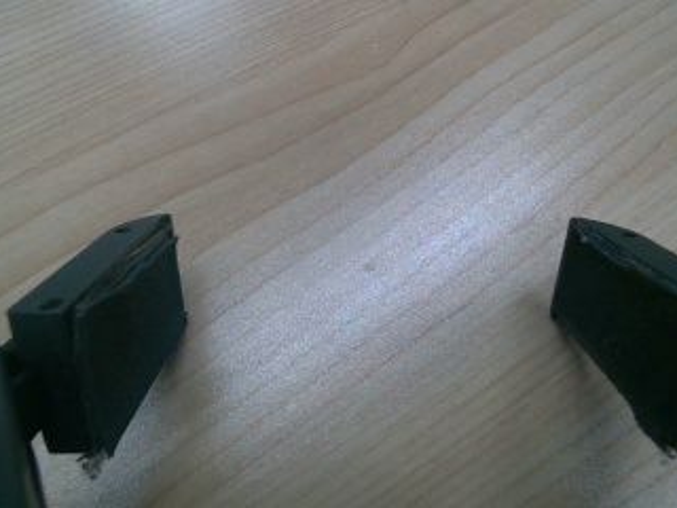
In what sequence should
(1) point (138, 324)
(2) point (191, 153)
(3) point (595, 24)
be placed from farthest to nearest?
(3) point (595, 24)
(2) point (191, 153)
(1) point (138, 324)

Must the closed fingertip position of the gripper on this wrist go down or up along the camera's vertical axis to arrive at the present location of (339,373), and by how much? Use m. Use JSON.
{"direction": "down", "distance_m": 0.024}

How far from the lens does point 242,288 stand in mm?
106

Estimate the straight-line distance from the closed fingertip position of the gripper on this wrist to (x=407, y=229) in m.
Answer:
0.01

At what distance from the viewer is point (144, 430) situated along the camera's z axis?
9.3 centimetres

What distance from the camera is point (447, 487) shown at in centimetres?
9.1

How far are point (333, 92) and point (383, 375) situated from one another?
0.08 m

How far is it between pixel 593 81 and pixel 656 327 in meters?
0.09

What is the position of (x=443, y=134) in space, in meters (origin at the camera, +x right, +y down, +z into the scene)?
(0.028, -0.032, 0.124)

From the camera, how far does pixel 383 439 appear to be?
0.09m

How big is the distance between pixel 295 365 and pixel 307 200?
41 mm

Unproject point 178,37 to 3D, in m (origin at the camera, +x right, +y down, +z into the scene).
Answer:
(-0.047, -0.064, 0.136)

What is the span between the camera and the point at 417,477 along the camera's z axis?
0.299ft

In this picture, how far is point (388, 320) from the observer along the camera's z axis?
10.4cm

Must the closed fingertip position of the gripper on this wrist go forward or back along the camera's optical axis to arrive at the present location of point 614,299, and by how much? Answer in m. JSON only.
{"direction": "back", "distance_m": 0.033}

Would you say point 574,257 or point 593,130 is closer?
point 574,257

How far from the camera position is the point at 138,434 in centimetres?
9.3

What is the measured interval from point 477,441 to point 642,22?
0.14 metres

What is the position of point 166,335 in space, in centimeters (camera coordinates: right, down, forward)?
(-3.3, 1.5, 8.7)

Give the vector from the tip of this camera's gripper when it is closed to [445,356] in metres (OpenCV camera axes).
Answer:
(0.014, 0.021, -0.011)

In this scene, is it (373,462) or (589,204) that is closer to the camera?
(373,462)

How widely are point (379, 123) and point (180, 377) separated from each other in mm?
81

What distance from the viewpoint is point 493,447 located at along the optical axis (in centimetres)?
9.4

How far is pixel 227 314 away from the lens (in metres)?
0.10

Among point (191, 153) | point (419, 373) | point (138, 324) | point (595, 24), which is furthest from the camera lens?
point (595, 24)

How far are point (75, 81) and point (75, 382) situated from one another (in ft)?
0.33

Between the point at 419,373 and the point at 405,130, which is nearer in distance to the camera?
the point at 419,373
